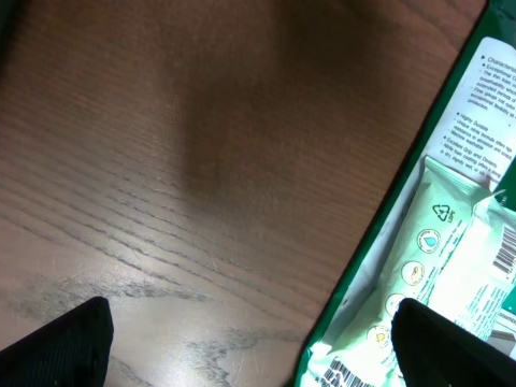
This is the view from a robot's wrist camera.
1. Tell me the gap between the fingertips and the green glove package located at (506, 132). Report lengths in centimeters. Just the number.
19.3
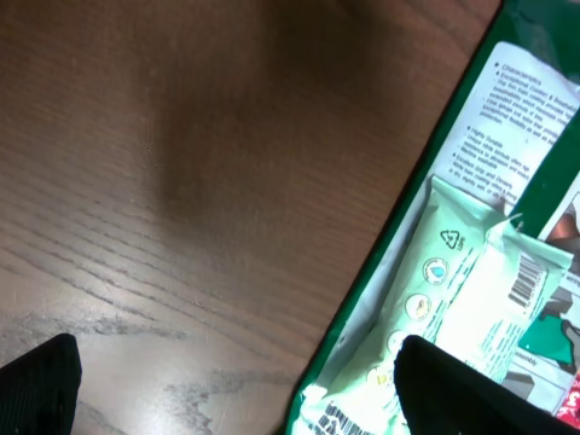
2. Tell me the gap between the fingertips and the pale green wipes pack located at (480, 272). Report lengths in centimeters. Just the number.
14.8
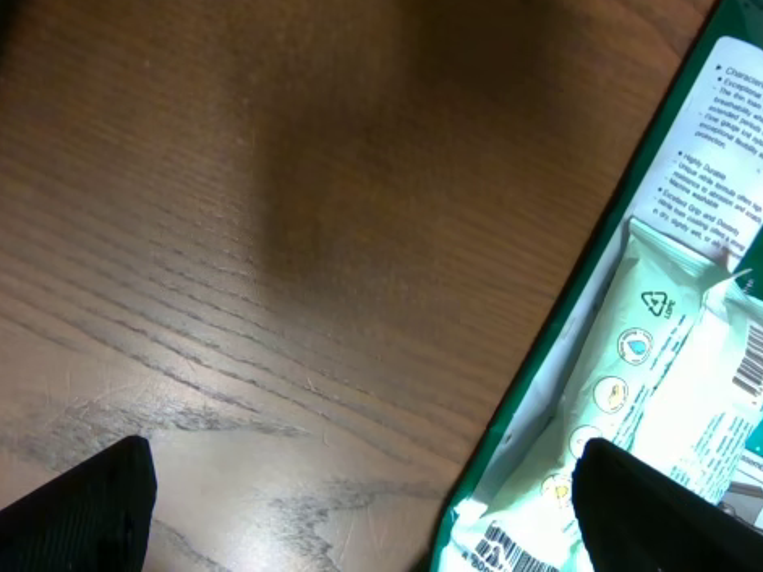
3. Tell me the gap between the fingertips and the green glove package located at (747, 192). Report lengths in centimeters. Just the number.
19.2
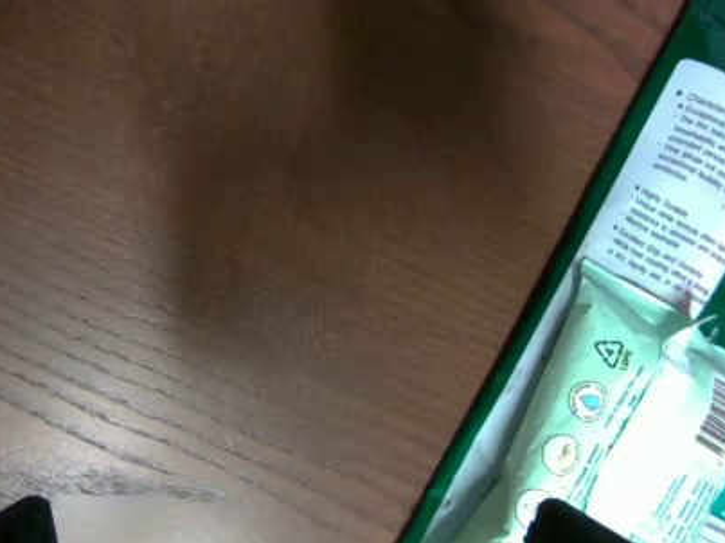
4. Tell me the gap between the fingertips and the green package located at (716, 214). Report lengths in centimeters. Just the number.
19.3
